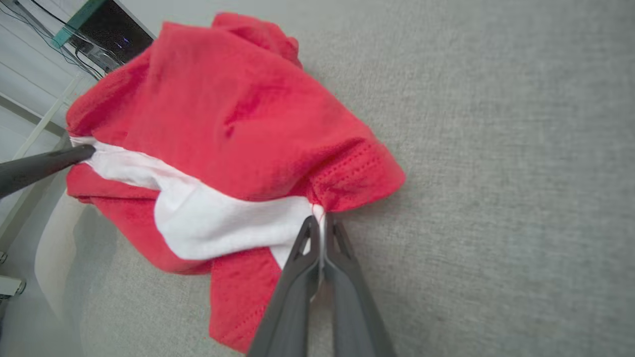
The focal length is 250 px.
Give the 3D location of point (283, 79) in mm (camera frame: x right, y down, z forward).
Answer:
(-15, -45, 112)

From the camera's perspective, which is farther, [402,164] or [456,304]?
[402,164]

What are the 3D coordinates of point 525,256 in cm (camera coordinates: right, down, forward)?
(7.2, 2.7, 8.3)

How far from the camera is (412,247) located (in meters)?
0.101

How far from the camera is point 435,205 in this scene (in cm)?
10.5

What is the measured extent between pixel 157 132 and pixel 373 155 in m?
0.139

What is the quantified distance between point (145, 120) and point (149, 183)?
0.143 ft

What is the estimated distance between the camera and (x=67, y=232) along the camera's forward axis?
290mm

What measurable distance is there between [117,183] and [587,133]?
25.7 cm

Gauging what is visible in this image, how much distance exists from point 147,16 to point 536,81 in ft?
3.151

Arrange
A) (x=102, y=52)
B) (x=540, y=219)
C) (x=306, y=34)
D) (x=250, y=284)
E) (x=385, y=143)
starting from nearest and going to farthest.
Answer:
1. (x=540, y=219)
2. (x=250, y=284)
3. (x=385, y=143)
4. (x=306, y=34)
5. (x=102, y=52)

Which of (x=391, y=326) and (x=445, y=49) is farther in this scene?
(x=445, y=49)

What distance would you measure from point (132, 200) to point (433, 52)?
216 millimetres

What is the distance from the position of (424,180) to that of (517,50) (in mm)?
86

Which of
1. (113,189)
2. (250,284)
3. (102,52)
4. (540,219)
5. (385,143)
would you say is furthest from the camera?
(102,52)

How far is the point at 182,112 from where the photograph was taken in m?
0.143

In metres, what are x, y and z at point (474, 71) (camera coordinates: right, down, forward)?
(0.082, -0.056, 0.128)

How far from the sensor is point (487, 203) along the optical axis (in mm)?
96

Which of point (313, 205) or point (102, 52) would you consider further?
point (102, 52)

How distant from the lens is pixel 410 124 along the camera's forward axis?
129 mm

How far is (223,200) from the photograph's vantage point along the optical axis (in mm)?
105

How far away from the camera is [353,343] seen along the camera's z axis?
54 millimetres

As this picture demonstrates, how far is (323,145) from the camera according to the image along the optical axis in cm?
9.6
